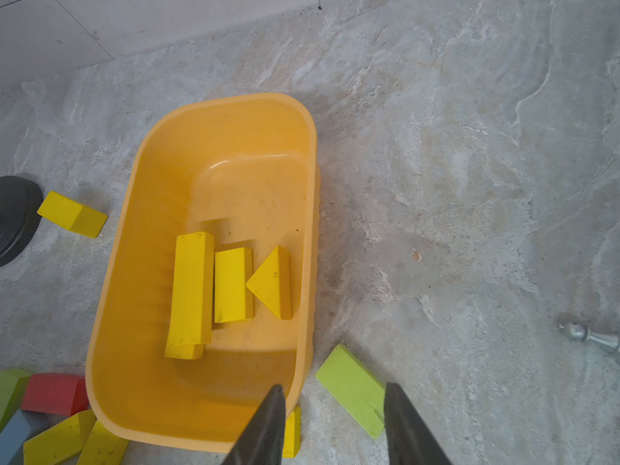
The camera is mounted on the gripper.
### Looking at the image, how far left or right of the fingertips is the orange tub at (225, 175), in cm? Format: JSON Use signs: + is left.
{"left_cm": 12.1}

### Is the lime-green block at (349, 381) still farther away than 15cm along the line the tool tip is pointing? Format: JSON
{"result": false}

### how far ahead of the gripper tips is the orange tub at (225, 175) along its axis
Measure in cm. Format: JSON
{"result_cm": 22.1}

